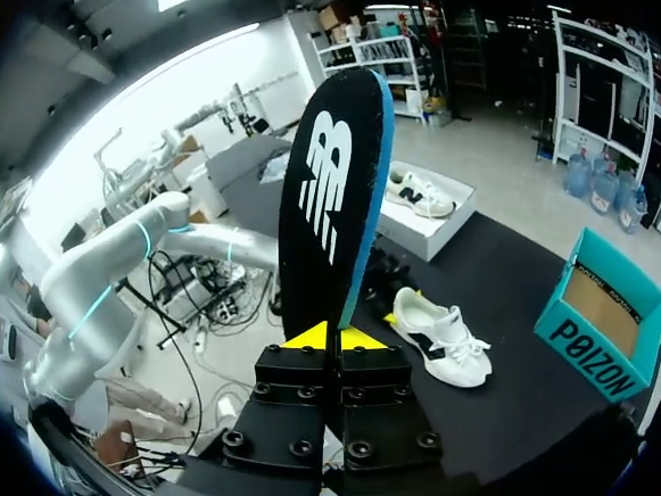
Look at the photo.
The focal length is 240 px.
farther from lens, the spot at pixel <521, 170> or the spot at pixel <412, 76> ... spot at pixel <412, 76>
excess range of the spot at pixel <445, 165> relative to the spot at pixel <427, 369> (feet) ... 6.1
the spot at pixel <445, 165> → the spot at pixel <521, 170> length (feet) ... 3.0
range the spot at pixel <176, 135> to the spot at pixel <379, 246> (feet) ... 3.9
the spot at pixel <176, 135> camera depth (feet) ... 3.4
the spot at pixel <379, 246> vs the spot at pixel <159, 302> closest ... spot at pixel <379, 246>
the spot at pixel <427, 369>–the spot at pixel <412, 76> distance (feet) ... 13.1
